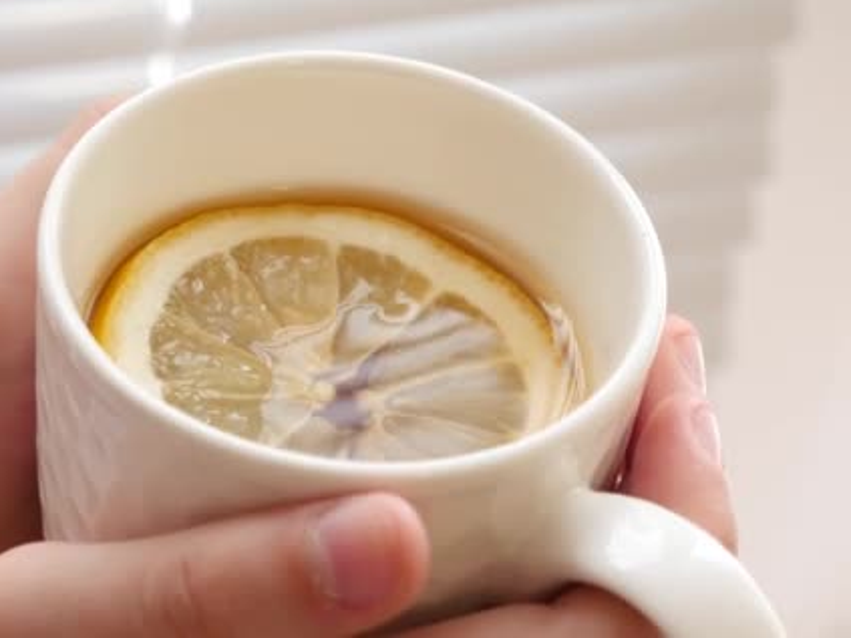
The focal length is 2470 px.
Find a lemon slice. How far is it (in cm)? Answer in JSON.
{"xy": [336, 333], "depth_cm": 31.9}
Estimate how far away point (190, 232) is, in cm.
32.8
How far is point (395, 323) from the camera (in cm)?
32.1
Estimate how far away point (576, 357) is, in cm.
31.7
